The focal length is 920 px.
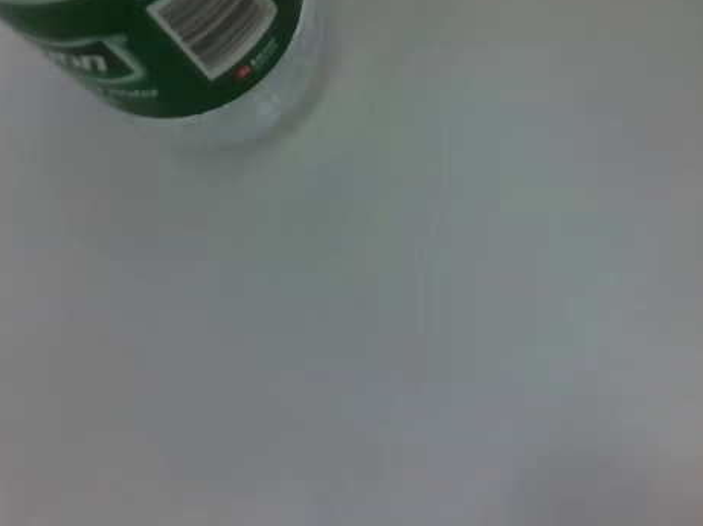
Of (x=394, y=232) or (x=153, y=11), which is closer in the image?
(x=153, y=11)

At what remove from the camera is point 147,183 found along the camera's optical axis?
0.790ft

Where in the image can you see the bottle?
(165, 25)

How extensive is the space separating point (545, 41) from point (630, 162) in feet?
0.123

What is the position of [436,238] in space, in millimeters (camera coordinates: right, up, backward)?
(20, 6, -221)

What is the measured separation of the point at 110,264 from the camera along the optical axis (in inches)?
9.36

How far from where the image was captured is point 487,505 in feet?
0.669

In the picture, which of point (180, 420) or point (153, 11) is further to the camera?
point (180, 420)

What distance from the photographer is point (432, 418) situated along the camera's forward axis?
0.692 ft

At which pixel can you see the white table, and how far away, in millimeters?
(450,354), 213 millimeters

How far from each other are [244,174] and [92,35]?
0.068m

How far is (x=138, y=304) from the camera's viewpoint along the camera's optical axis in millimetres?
234

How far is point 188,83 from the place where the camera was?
0.642 ft

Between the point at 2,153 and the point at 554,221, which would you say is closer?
the point at 554,221

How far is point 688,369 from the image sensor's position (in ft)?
0.659

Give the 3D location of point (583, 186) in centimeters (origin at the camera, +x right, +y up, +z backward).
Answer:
(5.5, 1.8, -21.6)

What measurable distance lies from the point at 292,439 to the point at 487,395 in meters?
0.047

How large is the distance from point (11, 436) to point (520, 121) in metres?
0.146

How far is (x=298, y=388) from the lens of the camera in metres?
0.220
